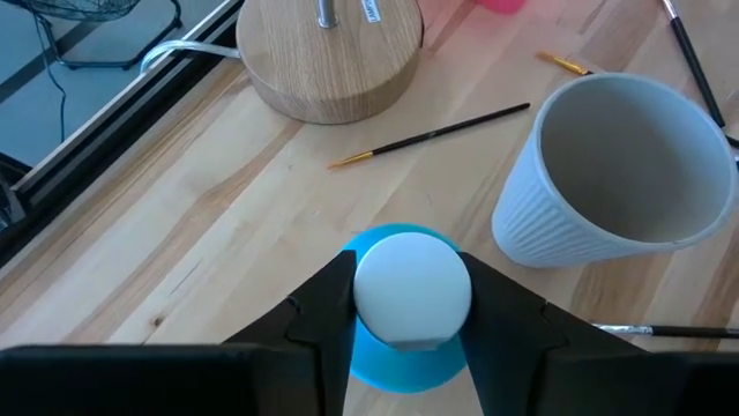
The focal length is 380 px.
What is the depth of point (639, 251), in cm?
14.8
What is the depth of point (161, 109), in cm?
28.8
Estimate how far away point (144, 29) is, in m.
1.44
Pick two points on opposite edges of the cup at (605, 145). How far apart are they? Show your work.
Real size ≈ 8.2 cm
Edge pixels: (595, 74), (622, 257)
Size in pixels = √((622 − 595)² + (257 − 74)²) = 185 px
